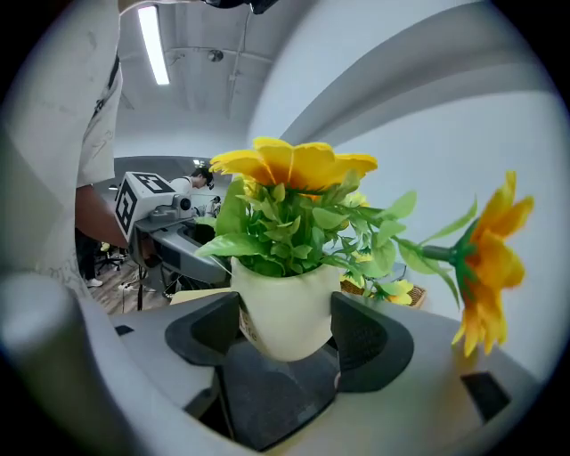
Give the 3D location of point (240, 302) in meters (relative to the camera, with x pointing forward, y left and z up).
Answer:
(0.087, 0.031, -0.056)

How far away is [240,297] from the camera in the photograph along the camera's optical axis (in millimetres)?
87

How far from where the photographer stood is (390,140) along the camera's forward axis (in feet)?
1.104

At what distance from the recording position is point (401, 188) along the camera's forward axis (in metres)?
0.326

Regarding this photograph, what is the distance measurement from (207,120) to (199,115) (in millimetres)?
255

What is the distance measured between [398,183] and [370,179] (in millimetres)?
110

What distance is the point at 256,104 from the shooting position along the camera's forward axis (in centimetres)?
187.8

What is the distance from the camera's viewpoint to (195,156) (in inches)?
97.20

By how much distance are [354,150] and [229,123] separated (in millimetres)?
3478

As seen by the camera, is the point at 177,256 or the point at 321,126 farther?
the point at 321,126

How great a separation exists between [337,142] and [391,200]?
394 mm

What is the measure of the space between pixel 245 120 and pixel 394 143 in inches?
139.88

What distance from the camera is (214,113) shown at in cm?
248.1

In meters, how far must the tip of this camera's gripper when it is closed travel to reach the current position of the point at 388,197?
0.455

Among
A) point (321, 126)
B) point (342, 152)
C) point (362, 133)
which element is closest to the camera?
point (362, 133)

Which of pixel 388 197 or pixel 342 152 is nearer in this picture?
pixel 388 197

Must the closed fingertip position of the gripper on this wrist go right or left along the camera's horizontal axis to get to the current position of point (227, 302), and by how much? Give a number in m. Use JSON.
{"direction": "left", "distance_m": 0.028}

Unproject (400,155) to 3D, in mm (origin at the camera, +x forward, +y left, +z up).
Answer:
(316, -366, 218)

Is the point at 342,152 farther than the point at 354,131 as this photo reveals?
Yes

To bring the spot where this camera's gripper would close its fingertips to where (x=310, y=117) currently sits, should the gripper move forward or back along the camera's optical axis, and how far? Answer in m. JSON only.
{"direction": "forward", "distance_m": 0.465}

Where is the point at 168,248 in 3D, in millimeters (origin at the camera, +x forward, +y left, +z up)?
(112, 118, -24)

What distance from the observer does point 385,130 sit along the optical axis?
346 mm

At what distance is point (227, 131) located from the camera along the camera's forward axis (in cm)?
269.3

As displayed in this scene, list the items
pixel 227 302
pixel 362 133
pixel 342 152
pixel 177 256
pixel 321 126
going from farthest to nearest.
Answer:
pixel 321 126, pixel 342 152, pixel 362 133, pixel 177 256, pixel 227 302

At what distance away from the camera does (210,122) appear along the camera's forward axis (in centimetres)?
248.7

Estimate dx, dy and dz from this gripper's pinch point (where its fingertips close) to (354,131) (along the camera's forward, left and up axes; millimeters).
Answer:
(362, -306, 452)

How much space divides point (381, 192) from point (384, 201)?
1.29 inches
